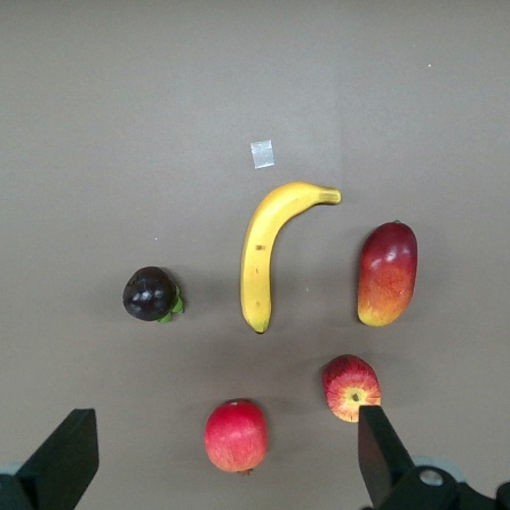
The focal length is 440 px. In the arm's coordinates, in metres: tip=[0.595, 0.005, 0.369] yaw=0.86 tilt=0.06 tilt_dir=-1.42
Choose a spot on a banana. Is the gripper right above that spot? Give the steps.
Banana: pixel (257, 253)
Spot straight below the gripper: (260, 265)
Error right in the picture: about -0.003 m
Error up in the picture: about 0.014 m
Picture right, in the arm's axes = (cos(yaw), sin(yaw)) = (cos(0.86), sin(0.86)) = (0.652, 0.758)
Picture up, in the arm's axes = (-sin(yaw), cos(yaw)) = (-0.758, 0.652)
Move = error right * picture right + error up * picture up = -0.003 * (0.652, 0.758) + 0.014 * (-0.758, 0.652) = (-0.013, 0.007) m
Target = tip + move = (0.595, 0.005) + (-0.013, 0.007) = (0.582, 0.012) m
Length of the move = sqrt((-0.013)^2 + 0.007^2) = 0.015 m
Lined up (within 0.02 m)? 0.015 < 0.02, so yes
